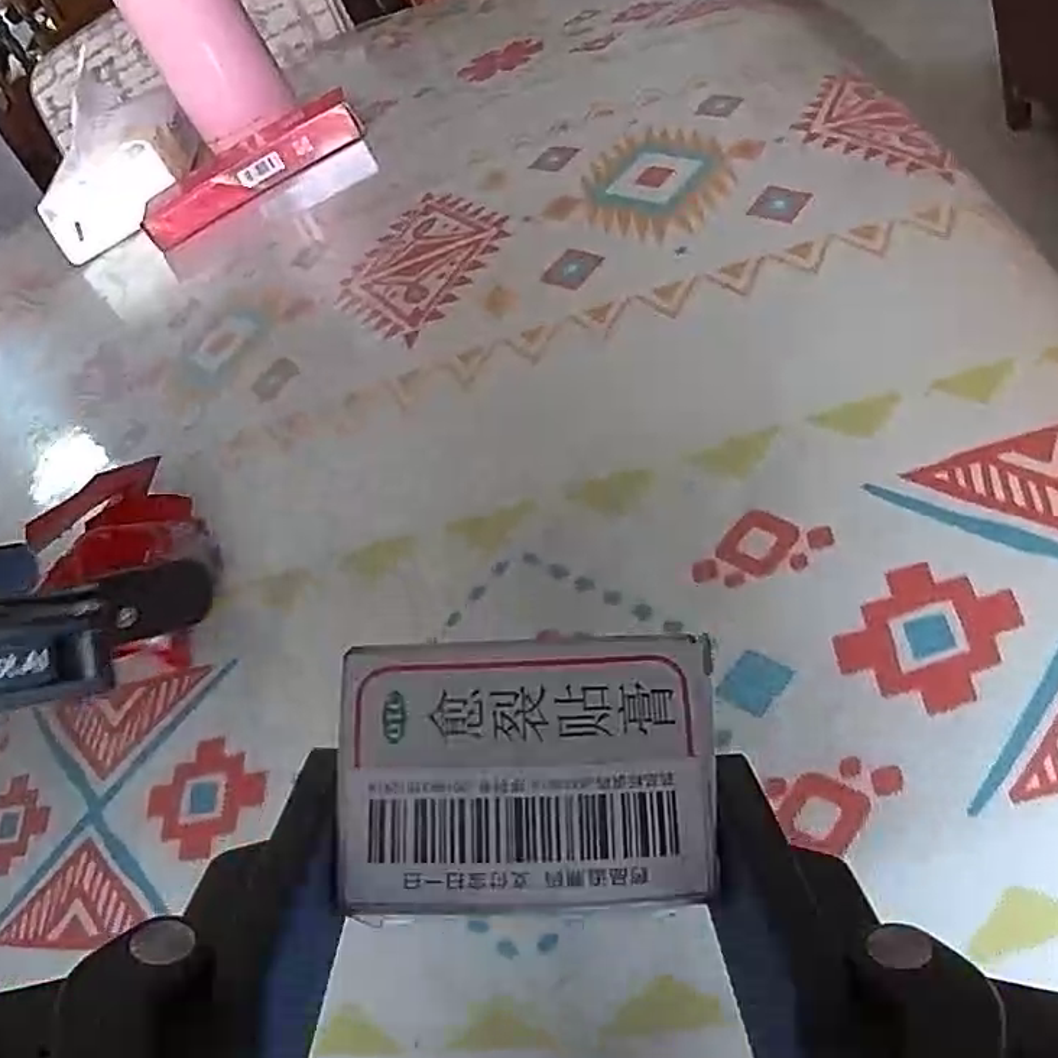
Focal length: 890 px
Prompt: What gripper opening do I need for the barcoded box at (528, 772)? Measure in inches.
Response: 1.8

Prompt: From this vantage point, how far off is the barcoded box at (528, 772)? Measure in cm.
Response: 10.4

